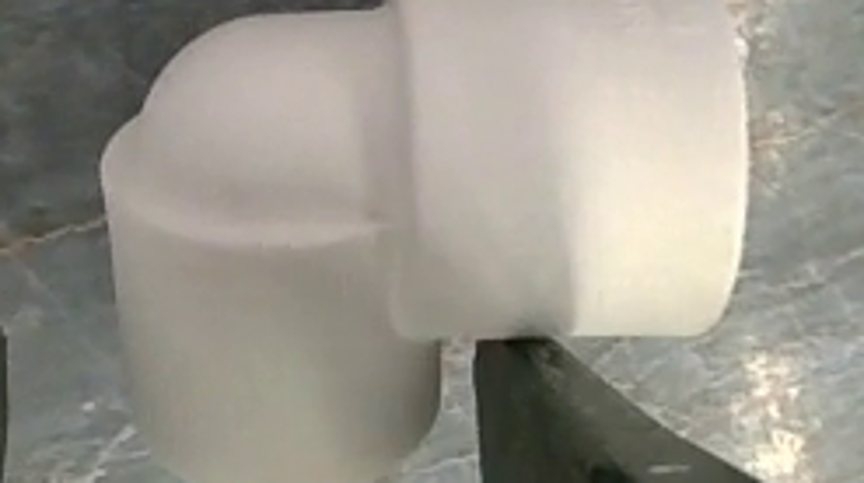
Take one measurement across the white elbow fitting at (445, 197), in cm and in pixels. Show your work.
True size ~ 6.1 cm
Endpoints: (120, 321), (744, 84)
Apparent size = sqrt((744 - 120)**2 + (321 - 84)**2) = 667 px
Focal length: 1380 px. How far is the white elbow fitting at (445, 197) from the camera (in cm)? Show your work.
Distance from the camera = focal length * true size / apparent size = 1380 * 6.1 / 667 = 12.6 cm
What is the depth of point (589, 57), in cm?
11.7
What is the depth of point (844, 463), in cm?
17.6
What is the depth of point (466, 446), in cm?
17.4
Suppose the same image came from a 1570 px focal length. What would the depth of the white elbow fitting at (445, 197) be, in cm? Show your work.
Distance from the camera = focal length * true size / apparent size = 1570 * 6.1 / 667 = 14.4 cm
